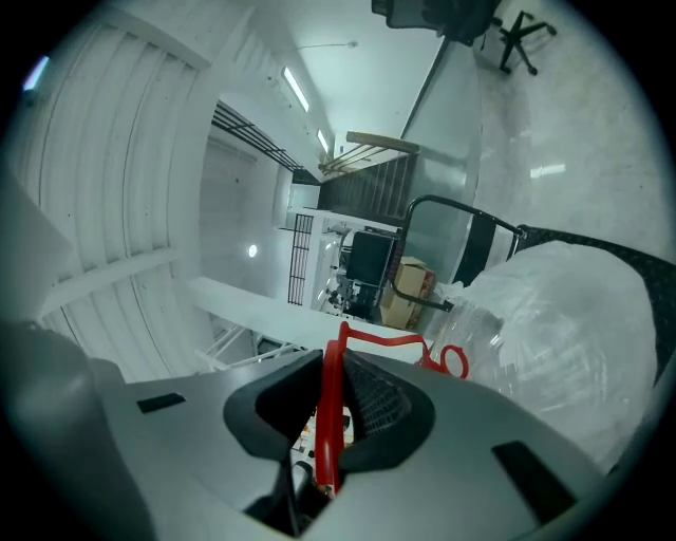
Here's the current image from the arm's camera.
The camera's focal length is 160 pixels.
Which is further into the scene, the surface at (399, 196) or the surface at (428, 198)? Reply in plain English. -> Of the surface at (399, 196) and the surface at (428, 198), the one sitting further away is the surface at (399, 196).
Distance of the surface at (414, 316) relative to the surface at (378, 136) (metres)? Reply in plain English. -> The surface at (414, 316) lies at a distance from the surface at (378, 136) of about 2.93 meters.
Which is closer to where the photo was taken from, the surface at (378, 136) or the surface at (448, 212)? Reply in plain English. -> Of the surface at (378, 136) and the surface at (448, 212), nearest the camera position is the surface at (448, 212).
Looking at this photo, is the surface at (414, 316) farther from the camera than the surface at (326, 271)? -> Nope.
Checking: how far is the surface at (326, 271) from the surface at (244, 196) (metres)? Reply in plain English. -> A string stretched from the surface at (326, 271) to the surface at (244, 196) would measure 5.37 meters.
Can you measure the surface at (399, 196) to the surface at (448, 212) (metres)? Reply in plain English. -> Straight-line distance, the surface at (399, 196) to the surface at (448, 212): 1.84 meters.
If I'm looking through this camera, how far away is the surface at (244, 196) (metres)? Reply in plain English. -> From the viewpoint of this photo, the surface at (244, 196) is 5.90 meters away.
